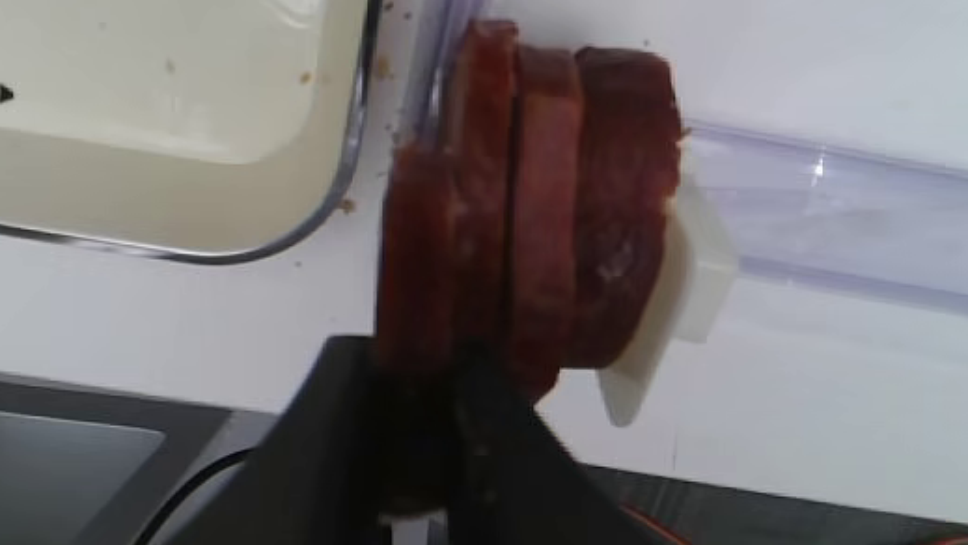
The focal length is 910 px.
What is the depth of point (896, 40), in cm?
18.9
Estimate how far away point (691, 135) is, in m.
0.199
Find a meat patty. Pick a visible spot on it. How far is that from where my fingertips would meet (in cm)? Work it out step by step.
Where the fingertips would meet: pixel (412, 410), depth ≈ 11.9 cm
Meat patty: pixel (629, 153), depth ≈ 14.1 cm
Forward = object depth - fingertip depth = 14.1 - 11.9 = 2.2 cm
Right of the fingertips ≈ 3.4 cm
Down from the fingertips ≈ -3.4 cm
Total distance = sqrt(forward^2 + right^2 + down^2) = sqrt(2.2^2 + 3.4^2 + (-3.4)^2) = 5.3 cm
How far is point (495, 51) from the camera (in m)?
0.148
